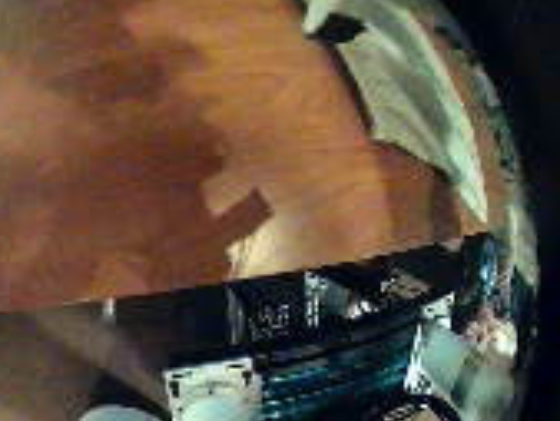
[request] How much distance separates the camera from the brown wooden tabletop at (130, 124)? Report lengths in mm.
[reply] 238 millimeters
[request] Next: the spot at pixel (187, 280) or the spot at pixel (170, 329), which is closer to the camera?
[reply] the spot at pixel (187, 280)
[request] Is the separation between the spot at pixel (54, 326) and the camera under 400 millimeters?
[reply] no
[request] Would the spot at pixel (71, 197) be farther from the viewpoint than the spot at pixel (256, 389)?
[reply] no
